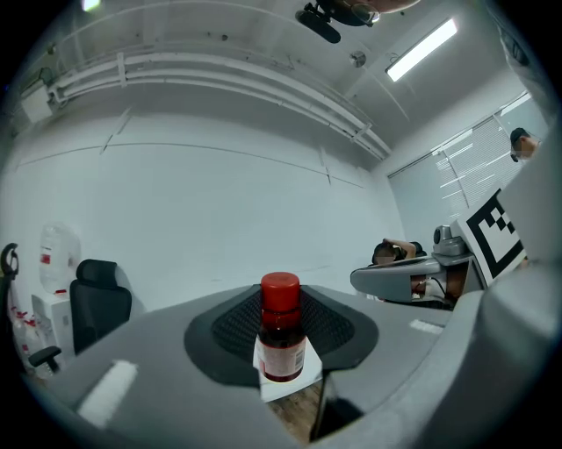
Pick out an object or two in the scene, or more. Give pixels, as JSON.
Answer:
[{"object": "small dark bottle", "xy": [281, 334]}]

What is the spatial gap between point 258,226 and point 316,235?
56.3cm

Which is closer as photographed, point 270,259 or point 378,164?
point 270,259

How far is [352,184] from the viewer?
5.931 feet

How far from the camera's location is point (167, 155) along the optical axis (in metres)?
0.810

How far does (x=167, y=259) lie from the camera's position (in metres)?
0.667

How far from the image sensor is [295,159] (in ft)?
4.662

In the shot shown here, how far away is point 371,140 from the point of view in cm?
171.7

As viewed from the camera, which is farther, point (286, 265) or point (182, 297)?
point (286, 265)

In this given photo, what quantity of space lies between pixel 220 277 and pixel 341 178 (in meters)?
1.832

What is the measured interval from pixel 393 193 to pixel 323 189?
4.960 feet

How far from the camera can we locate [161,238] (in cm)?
68.0

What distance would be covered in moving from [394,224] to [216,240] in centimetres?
253.0

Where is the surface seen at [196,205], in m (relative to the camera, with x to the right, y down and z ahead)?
(-0.593, -0.117, 0.838)

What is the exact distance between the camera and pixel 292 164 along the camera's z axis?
4.481 feet

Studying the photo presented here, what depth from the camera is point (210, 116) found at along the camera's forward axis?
3.645 ft

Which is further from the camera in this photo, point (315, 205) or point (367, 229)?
point (367, 229)

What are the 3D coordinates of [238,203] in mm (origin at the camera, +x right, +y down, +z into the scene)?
(-323, -141, 983)
